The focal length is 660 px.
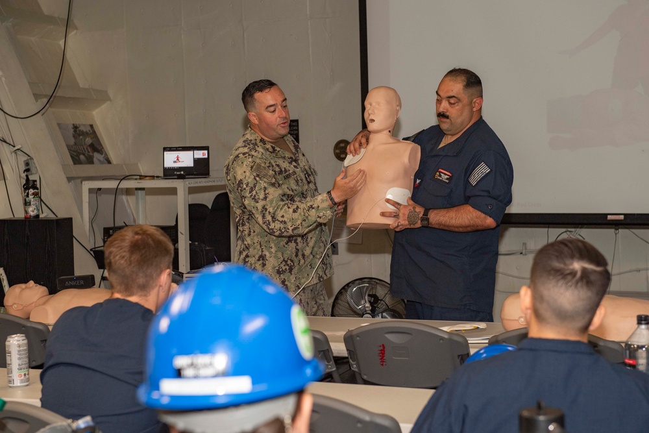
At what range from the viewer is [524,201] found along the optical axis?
420 centimetres

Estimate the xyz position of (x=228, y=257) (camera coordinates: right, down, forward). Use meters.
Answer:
(-0.79, 0.34, 5.44)

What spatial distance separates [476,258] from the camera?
10.4 feet

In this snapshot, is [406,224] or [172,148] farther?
[172,148]

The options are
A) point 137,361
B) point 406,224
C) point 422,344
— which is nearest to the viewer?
point 137,361

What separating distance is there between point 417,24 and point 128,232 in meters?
3.01

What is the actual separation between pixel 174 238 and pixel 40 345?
2625 millimetres

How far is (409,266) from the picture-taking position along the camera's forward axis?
3314mm

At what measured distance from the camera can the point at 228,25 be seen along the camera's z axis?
554 centimetres

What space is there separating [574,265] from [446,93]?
196 centimetres

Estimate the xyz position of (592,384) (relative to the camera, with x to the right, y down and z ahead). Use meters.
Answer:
(0.52, 0.32, 1.27)

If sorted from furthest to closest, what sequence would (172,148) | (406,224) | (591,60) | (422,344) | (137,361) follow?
(172,148)
(591,60)
(406,224)
(422,344)
(137,361)

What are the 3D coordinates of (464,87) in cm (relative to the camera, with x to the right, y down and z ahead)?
(66, -61, 310)

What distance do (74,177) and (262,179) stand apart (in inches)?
120

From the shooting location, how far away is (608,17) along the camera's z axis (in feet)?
12.8

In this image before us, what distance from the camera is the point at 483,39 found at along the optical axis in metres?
4.18

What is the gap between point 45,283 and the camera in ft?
14.8

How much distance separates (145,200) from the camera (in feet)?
18.6

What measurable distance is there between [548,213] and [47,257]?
3.32 metres

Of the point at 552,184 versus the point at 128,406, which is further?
the point at 552,184

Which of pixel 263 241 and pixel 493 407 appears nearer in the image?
pixel 493 407

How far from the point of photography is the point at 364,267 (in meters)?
5.27

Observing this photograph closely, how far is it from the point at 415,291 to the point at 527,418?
246 centimetres
